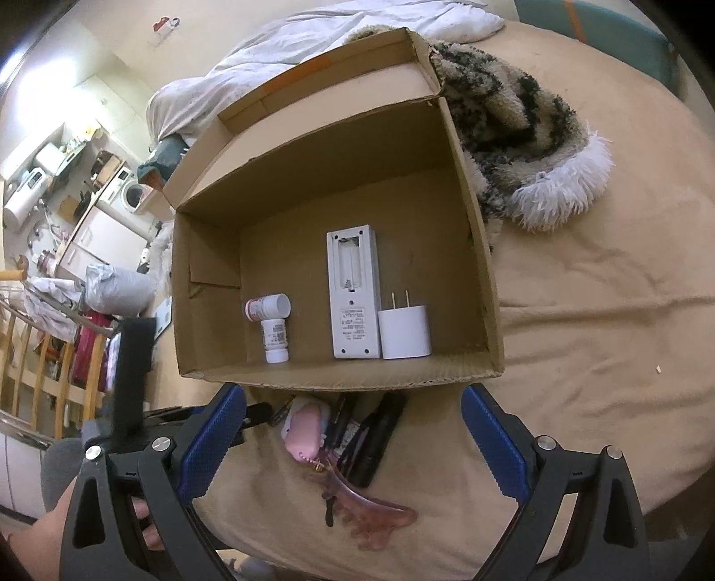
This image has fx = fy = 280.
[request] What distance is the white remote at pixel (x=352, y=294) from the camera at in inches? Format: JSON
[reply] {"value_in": 10}
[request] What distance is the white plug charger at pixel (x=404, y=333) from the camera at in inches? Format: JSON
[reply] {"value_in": 9}
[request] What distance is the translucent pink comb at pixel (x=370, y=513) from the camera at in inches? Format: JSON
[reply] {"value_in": 7}
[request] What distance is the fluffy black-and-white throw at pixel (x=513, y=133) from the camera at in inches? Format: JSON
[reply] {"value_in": 9}
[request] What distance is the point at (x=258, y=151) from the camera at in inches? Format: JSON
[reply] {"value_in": 8}
